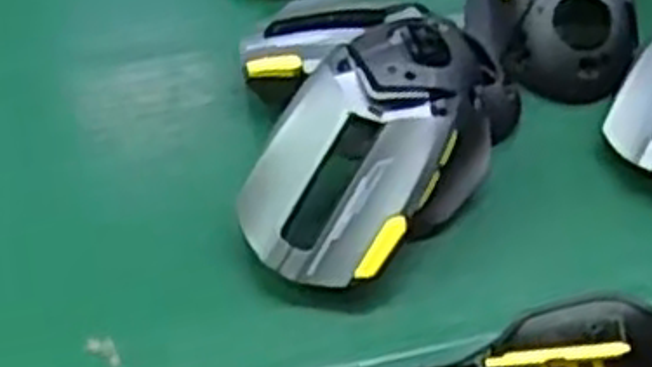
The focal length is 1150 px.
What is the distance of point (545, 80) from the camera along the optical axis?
0.499 m

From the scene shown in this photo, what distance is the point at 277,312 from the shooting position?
42.4 cm

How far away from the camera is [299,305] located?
0.425 meters

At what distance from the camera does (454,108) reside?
432 millimetres

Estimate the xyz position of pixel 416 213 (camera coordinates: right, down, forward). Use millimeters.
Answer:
(34, 11, 429)

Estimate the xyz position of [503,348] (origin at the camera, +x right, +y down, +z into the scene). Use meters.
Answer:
(0.057, 0.053, 0.369)

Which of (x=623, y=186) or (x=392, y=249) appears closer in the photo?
(x=392, y=249)

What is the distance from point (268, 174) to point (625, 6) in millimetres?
185

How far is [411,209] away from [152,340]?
104 millimetres

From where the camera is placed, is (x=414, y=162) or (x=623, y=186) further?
(x=623, y=186)

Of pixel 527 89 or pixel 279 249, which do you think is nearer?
pixel 279 249

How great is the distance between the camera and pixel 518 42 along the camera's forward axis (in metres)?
0.504

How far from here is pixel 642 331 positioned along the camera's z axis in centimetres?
35.9

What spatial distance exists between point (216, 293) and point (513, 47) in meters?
0.176

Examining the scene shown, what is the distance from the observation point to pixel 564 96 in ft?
1.627

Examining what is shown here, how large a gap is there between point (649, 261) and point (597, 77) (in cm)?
8.7

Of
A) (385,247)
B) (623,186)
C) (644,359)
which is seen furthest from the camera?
(623,186)

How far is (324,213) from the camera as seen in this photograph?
0.418 m

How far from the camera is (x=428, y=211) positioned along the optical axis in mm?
434

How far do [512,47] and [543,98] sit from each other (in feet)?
0.091

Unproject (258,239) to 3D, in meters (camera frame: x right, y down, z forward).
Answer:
(-0.025, 0.020, 0.426)

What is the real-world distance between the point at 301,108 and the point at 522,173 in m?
0.100

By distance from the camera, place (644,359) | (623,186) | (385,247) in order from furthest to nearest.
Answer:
(623,186), (385,247), (644,359)
